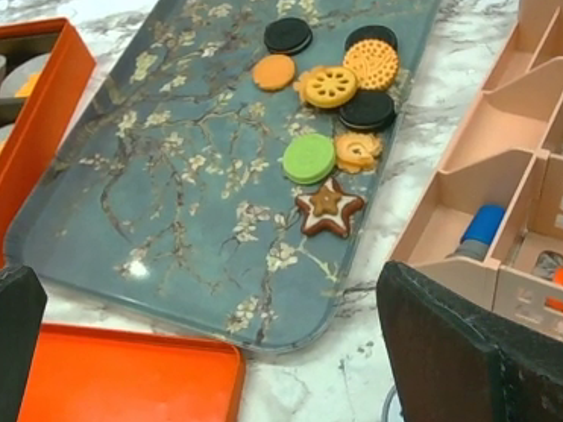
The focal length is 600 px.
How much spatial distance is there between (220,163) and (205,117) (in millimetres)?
61

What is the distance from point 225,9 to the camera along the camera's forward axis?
0.644 metres

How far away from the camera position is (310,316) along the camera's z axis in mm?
424

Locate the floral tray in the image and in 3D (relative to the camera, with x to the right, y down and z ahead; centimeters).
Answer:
(146,149), at (-12.7, -5.8, 54.8)

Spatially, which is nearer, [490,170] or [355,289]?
[490,170]

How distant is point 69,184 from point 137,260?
124 mm

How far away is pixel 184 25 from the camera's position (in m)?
0.646

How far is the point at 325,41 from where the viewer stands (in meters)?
0.577

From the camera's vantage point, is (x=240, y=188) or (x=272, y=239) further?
(x=240, y=188)

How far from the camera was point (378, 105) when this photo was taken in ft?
1.629

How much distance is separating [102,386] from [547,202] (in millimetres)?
330

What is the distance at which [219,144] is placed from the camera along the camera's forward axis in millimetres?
531

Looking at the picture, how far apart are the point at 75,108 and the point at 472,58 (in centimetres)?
39.3

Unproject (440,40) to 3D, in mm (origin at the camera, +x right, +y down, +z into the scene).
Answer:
(145, -156, 554)

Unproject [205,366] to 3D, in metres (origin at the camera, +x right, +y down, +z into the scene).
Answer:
(-0.054, 0.110, 0.421)

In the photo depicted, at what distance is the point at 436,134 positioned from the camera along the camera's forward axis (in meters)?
0.496

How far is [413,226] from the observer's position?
1.362 feet

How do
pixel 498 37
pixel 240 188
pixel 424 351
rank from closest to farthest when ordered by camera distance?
pixel 424 351, pixel 240 188, pixel 498 37
